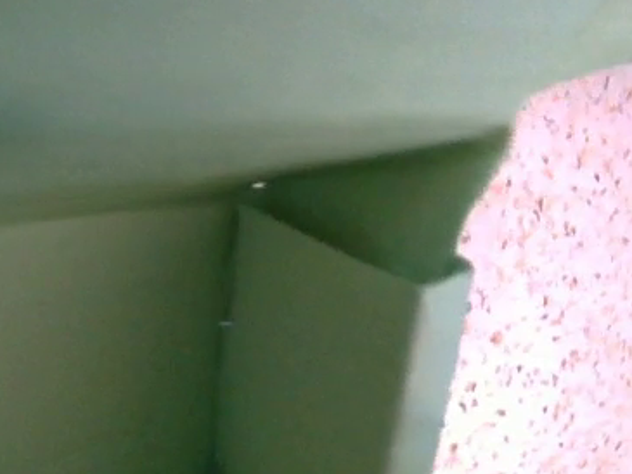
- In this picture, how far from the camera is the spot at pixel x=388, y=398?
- 0.05 meters
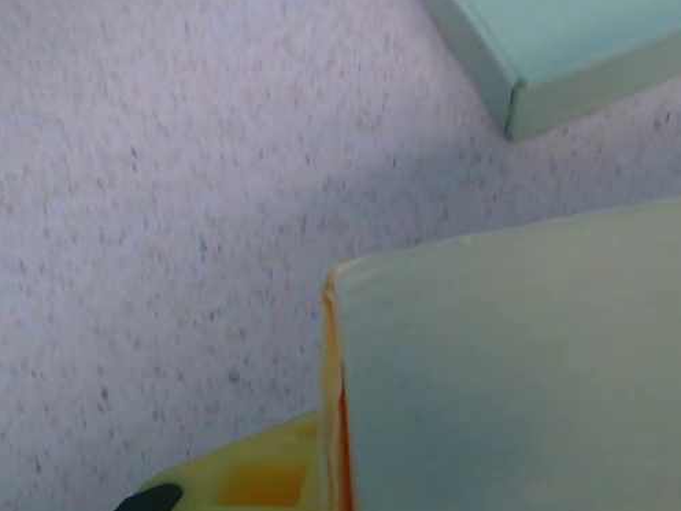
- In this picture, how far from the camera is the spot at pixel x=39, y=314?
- 0.29 meters
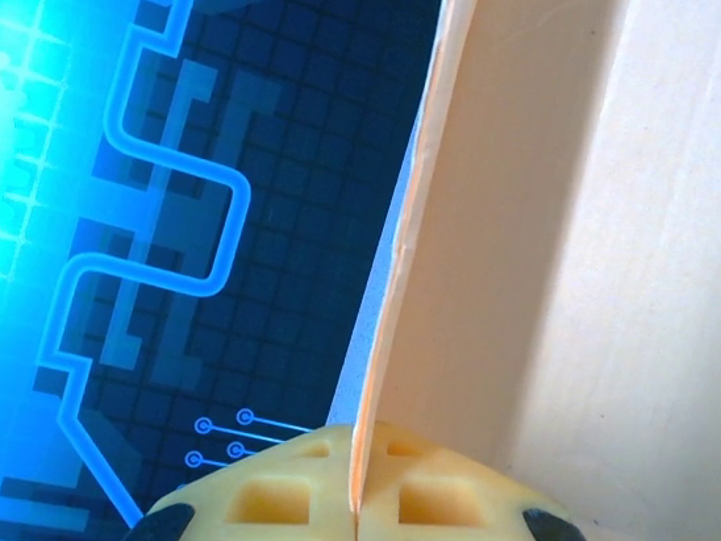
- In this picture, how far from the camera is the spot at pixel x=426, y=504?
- 0.07 meters
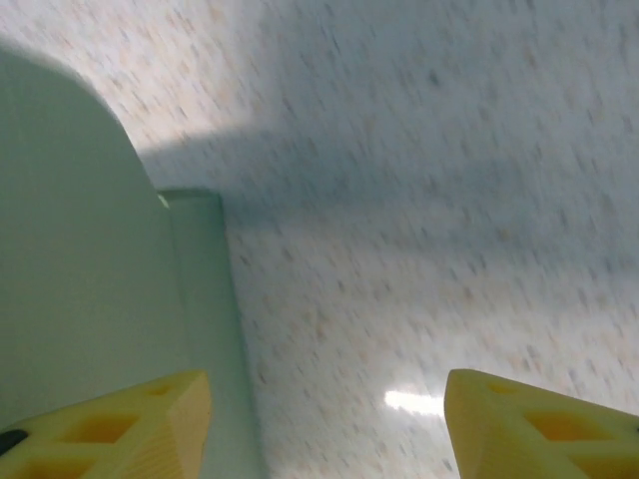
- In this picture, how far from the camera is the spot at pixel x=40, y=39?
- 0.20 meters
